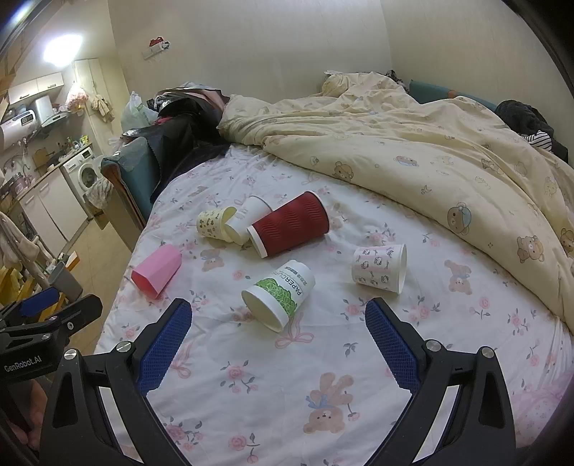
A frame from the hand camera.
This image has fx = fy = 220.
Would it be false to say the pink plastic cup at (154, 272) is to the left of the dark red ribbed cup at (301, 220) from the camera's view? No
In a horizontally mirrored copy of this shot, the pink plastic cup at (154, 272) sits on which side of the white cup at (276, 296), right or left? Right
